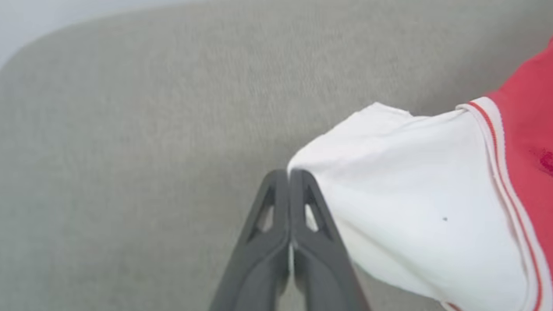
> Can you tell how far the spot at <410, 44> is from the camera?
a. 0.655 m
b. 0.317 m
b
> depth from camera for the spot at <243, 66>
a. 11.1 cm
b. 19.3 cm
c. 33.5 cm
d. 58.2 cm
c
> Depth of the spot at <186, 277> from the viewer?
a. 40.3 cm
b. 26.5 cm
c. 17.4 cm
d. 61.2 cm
b
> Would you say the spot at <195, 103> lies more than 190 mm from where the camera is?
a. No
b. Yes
b
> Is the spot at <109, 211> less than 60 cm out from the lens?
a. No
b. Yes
b
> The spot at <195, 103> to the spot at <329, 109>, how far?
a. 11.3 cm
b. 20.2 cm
a
